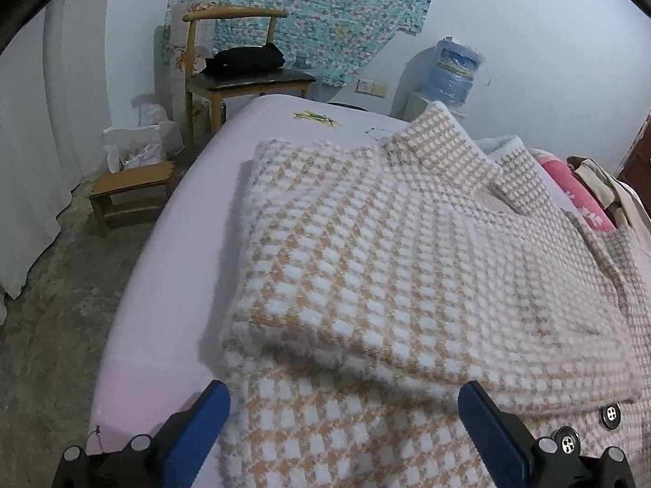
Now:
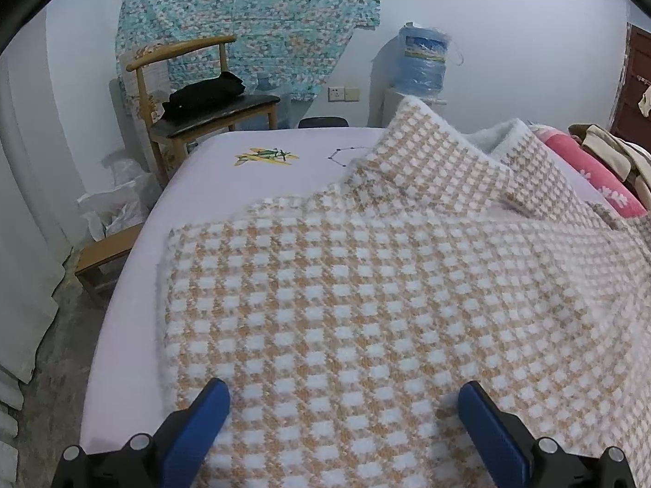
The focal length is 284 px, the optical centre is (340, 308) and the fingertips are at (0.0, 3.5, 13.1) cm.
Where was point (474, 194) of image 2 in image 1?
[470, 177]
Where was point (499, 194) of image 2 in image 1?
[488, 182]
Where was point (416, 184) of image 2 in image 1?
[430, 159]
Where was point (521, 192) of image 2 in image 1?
[506, 186]
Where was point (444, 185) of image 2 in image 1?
[449, 165]
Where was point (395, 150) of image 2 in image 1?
[420, 134]
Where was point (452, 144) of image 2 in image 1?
[461, 141]
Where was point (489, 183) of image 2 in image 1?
[483, 172]
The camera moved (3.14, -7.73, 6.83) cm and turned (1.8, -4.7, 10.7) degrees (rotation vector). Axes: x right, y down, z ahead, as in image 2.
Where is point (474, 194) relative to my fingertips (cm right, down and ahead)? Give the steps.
In image 1: (470, 177)
Lens distortion: too large to triangulate
Depth ≈ 21.4 cm
Right of the camera ≈ 11.7 cm
Down from the camera ≈ -9.9 cm
From the fingertips = (right, down, depth) − fingertips = (11.7, -9.9, 21.4) − (0.0, 3.5, 13.1) = (11.7, -13.4, 8.3) cm
Between the fingers? no
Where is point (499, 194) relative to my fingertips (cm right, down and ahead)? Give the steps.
In image 1: (488, 182)
Lens distortion: too large to triangulate
Depth ≈ 22.0 cm
Right of the camera ≈ 14.8 cm
Down from the camera ≈ -10.6 cm
From the fingertips = (right, down, depth) − fingertips = (14.8, -10.6, 22.0) − (0.0, 3.5, 13.1) = (14.8, -14.1, 8.9) cm
Between the fingers? no
